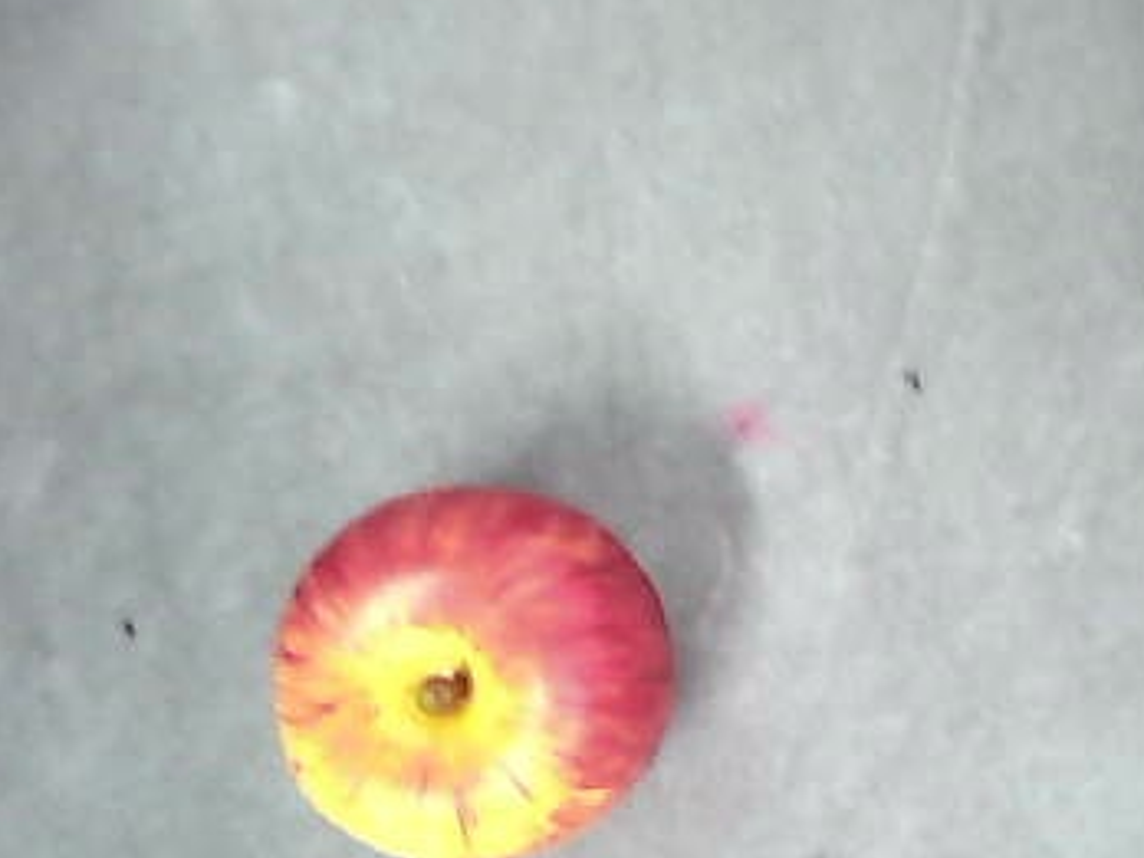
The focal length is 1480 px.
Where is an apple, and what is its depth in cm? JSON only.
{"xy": [475, 665], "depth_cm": 27.1}
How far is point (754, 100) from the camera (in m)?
0.33
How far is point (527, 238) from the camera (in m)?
0.34
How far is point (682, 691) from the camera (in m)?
0.32
